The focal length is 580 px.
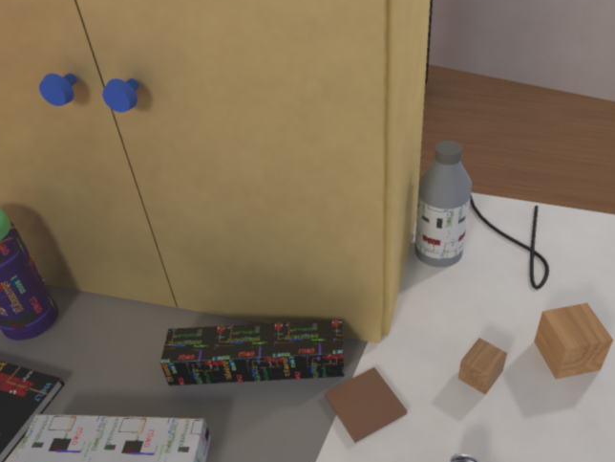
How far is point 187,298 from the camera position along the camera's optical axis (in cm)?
67.7

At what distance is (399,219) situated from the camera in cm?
59.6

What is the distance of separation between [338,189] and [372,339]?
20.1cm

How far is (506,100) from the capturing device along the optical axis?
2581 millimetres

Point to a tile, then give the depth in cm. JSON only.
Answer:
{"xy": [365, 404], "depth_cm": 57.2}

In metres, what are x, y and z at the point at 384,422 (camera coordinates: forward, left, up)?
(0.555, -0.074, -0.184)

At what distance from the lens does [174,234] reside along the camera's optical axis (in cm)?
61.0

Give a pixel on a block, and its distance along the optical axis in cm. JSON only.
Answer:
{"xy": [482, 365], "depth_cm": 56.2}

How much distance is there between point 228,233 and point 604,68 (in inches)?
95.47

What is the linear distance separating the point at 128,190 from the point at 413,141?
299 mm

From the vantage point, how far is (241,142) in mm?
504

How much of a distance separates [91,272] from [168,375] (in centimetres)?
17.7

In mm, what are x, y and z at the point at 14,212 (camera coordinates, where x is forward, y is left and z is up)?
(663, 326, 20)

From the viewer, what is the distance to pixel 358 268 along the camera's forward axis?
564 mm

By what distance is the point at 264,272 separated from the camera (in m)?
0.608

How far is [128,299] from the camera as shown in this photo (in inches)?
28.14

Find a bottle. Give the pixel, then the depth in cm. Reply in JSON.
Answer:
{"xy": [442, 208], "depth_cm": 65.4}
